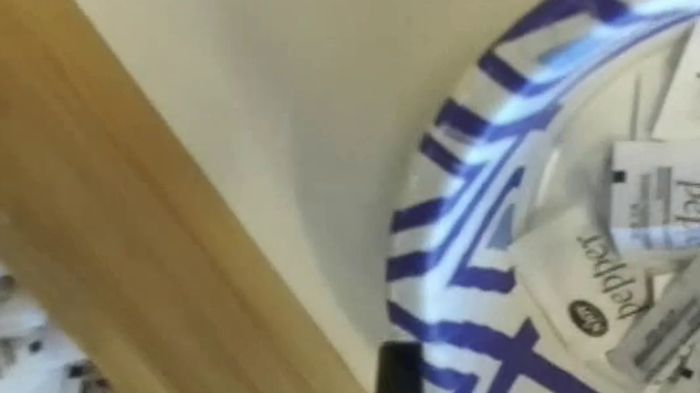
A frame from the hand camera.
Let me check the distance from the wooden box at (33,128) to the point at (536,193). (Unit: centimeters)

10.3 cm

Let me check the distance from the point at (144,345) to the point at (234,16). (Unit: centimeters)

7.1 cm

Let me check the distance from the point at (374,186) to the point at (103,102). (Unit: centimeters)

6.1 cm

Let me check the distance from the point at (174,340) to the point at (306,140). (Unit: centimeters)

5.5 cm

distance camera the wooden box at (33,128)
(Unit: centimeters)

18.0 cm

